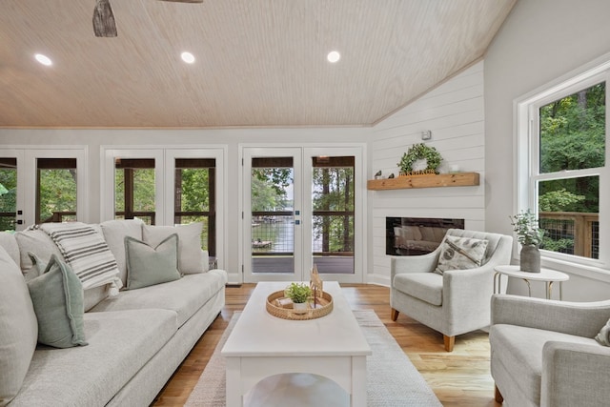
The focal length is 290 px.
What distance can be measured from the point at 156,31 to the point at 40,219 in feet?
11.2

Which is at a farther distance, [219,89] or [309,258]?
[309,258]

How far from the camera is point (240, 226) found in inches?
165

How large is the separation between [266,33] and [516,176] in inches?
108

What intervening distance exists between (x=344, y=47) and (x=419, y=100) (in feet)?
4.18

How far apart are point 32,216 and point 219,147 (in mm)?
2917

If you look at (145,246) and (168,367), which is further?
(145,246)

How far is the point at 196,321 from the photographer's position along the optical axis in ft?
7.31

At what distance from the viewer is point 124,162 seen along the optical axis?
4.28 metres

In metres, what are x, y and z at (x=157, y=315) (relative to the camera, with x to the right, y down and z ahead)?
(-0.90, 0.69, 1.75)

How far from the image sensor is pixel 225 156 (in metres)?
4.20

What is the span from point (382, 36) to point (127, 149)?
12.4 ft

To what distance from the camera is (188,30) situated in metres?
2.78

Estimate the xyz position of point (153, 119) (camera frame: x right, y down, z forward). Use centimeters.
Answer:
(-213, -118, 404)

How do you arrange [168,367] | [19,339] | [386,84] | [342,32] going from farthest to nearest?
[386,84]
[342,32]
[168,367]
[19,339]

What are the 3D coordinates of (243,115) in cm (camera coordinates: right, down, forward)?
(-85, -121, 395)

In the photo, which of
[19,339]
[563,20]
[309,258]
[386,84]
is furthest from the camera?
[309,258]

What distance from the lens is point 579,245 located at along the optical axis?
2.18m

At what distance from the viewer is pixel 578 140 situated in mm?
2189

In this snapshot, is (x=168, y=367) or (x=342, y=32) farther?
(x=342, y=32)

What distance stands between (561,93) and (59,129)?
6.01 metres

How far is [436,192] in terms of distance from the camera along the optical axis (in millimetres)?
3443

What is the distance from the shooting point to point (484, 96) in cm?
305
